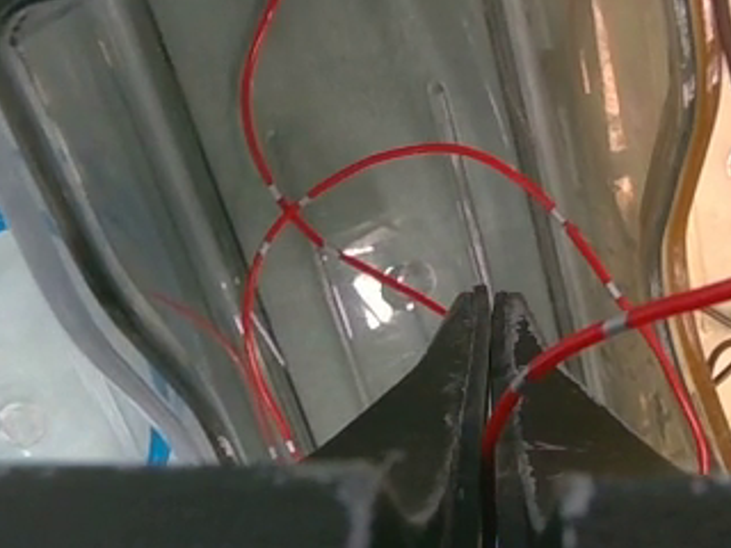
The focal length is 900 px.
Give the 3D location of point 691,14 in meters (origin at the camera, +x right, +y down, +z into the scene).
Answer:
(0.041, -0.033, 0.106)

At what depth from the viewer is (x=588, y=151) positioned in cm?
17.9

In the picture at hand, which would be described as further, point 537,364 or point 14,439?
point 14,439

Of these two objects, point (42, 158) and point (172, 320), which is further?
point (172, 320)

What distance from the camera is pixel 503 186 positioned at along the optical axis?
7.12 inches

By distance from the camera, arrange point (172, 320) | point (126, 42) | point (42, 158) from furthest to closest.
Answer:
point (172, 320) → point (126, 42) → point (42, 158)

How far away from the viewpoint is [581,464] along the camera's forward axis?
3.13 inches

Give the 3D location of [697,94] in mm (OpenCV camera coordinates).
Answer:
(44, -24, 114)

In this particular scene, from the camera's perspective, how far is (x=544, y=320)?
19.5 cm

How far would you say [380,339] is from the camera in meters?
0.191

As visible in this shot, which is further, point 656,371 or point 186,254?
point 656,371

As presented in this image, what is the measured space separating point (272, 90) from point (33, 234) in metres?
0.071

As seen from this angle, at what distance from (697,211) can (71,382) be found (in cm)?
13.4

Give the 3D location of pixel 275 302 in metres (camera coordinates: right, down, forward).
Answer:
(-0.017, 0.005, 0.183)

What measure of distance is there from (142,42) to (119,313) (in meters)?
0.064

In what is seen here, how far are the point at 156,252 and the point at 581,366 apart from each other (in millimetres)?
94

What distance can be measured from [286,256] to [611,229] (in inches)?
2.67

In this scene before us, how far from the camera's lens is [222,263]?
0.177 meters

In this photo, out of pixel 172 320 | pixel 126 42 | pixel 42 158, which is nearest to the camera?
pixel 42 158

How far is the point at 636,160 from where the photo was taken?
0.588 feet

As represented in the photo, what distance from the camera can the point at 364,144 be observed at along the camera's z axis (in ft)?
0.568

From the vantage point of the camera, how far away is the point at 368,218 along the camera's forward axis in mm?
179

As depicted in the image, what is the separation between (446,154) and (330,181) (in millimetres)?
24
